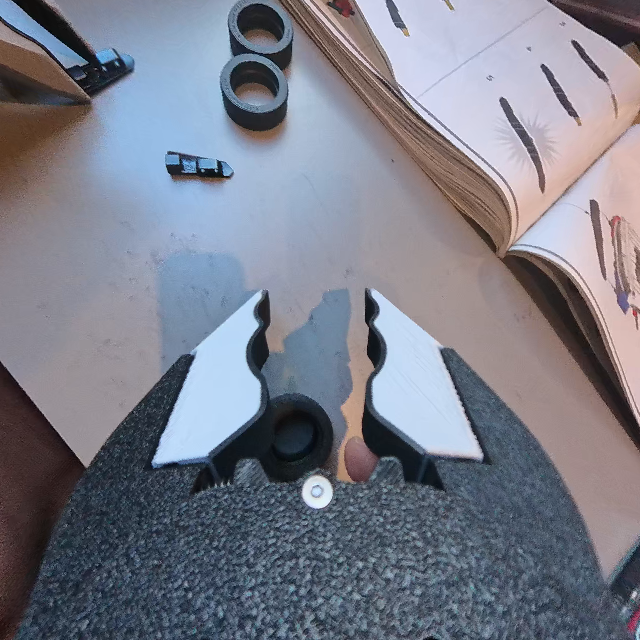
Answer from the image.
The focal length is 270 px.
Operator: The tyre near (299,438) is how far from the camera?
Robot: 16.1 cm.
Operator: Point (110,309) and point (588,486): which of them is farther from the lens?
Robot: Point (588,486).
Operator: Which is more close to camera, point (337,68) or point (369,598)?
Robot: Point (369,598).
